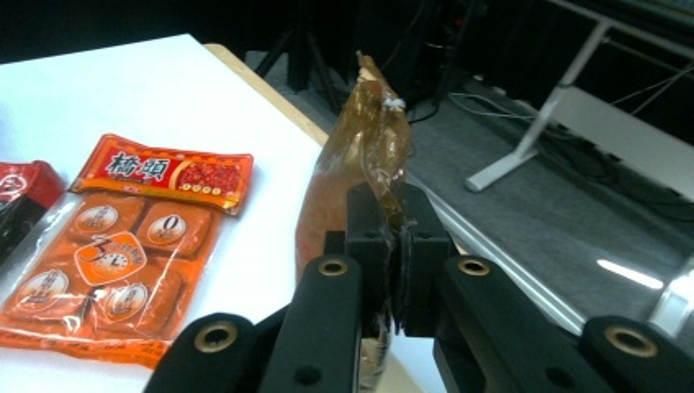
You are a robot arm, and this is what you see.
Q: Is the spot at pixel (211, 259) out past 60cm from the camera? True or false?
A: false
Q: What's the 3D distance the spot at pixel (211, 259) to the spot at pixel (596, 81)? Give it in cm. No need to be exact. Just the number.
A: 174
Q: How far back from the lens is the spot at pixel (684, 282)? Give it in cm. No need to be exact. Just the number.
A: 124
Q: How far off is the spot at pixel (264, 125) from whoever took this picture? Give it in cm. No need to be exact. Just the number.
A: 52
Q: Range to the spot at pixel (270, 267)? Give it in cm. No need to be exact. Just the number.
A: 37
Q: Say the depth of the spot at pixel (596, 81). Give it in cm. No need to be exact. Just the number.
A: 150
